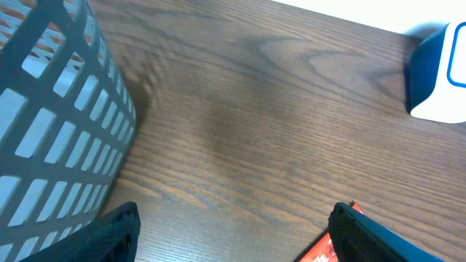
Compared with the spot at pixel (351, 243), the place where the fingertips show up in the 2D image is higher.
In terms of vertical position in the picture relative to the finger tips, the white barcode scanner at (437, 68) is further up.
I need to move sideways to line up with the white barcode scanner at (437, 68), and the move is 0.270 metres to the right.
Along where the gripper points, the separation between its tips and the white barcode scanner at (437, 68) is 0.246 metres.
